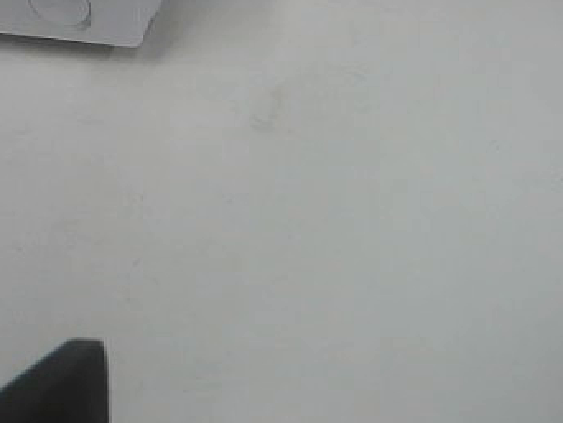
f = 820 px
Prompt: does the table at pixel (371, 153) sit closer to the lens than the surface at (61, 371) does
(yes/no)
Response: no

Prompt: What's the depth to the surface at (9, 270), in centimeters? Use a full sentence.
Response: The surface at (9, 270) appears at a camera distance of 42.3 cm.

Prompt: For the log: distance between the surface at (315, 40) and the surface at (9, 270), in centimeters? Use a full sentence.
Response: distance from the surface at (315, 40) to the surface at (9, 270) is roughly 24.8 cm

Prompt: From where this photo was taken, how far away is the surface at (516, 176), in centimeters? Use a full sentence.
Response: In this image, the depth of the surface at (516, 176) is roughly 47.3 cm.

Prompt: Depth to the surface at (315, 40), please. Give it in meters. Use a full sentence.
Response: Relative to the camera, the surface at (315, 40) sits at a depth of 0.550 m.

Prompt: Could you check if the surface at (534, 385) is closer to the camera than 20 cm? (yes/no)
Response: no

